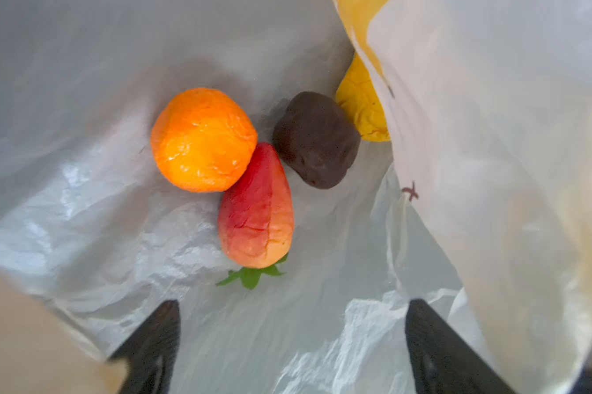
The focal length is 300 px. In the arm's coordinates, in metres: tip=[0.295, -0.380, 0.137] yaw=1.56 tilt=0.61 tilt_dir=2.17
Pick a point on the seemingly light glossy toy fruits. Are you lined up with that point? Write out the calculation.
Seemingly light glossy toy fruits: at (258, 208)
Going straight down, the gripper lands at: (199, 216)
Gap right in the image ≈ 0.027 m
Gap up in the image ≈ 0.011 m
Image right, in the arm's axes = (cos(yaw), sin(yaw)) = (cos(1.56), sin(1.56)) = (0.011, 1.000)
Image up, in the arm's axes = (-sin(yaw), cos(yaw)) = (-1.000, 0.011)
Move = gap right * image right + gap up * image up = 0.027 * (0.011, 1.000) + 0.011 * (-1.000, 0.011) = (-0.011, 0.027) m
New position = tip + move = (0.295, -0.380) + (-0.011, 0.027) = (0.284, -0.353) m
Length of the move = sqrt((-0.011)^2 + 0.027^2) = 0.029 m
Lined up (within 0.02 m)? 0.029 >= 0.02, so no
